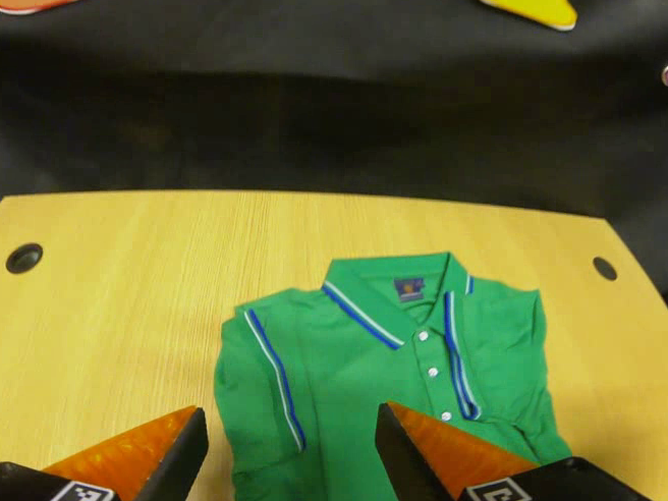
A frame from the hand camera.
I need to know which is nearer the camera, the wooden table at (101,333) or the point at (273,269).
the wooden table at (101,333)
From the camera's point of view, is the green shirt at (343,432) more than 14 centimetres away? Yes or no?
yes
